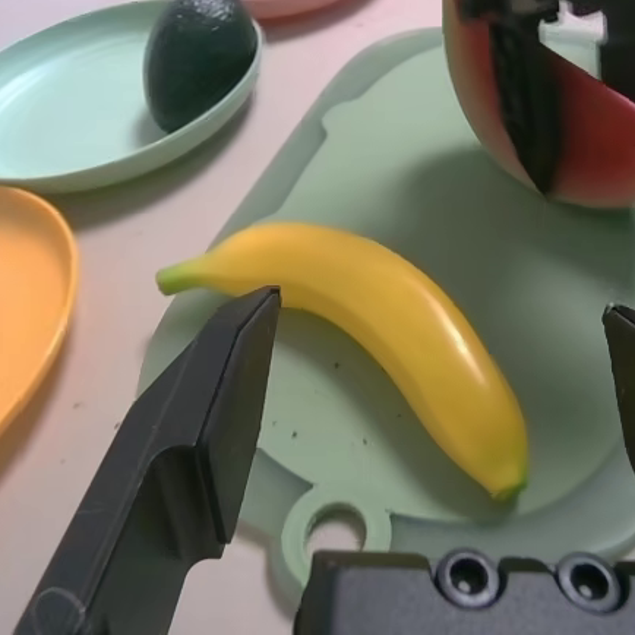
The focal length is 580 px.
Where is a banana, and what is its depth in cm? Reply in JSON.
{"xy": [338, 275], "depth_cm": 20.2}
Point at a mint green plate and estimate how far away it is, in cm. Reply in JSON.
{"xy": [49, 116], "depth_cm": 34.2}
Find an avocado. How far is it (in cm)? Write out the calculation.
Position in the image: (205, 41)
Opposite edges: (146, 98), (242, 3)
Size in the image = sqrt((242 - 146)^2 + (98 - 3)^2) = 135 px
Real size ≈ 7.9 cm
Distance from the camera = focal length * real size / size in the image = 580 * 7.9 / 135 = 33.9 cm
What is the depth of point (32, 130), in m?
0.33
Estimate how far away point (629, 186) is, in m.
0.21
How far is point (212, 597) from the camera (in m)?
0.17
